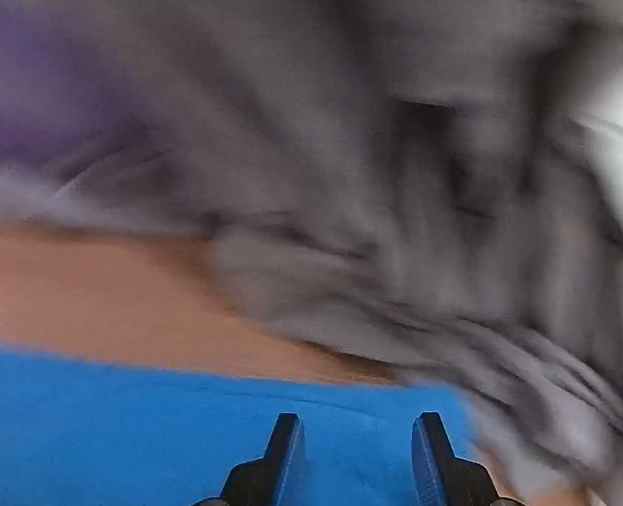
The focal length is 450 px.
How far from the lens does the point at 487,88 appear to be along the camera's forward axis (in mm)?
117

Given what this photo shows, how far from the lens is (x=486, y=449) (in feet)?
0.527

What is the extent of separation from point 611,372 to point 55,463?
0.743 ft

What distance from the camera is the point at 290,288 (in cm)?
21.8

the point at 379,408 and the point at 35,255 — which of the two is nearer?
the point at 379,408

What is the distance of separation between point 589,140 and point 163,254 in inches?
9.38

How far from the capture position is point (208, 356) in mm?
211

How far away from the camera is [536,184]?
13.8cm

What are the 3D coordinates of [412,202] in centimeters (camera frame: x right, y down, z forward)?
(3.7, -1.9, 16.0)

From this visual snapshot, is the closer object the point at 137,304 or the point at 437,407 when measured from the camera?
the point at 437,407

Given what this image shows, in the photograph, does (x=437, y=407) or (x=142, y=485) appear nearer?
(x=142, y=485)

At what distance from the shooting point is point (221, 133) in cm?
17.0

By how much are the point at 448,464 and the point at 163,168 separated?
0.817 feet

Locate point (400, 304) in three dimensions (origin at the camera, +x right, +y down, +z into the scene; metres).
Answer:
(0.039, 0.022, 0.192)

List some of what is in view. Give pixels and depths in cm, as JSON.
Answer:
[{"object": "grey cloth", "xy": [352, 59], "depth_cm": 12.8}, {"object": "blue pants", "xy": [60, 458], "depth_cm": 15.6}]

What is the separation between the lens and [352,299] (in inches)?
8.10

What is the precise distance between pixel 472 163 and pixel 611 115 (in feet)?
0.173

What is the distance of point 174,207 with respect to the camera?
27.8cm
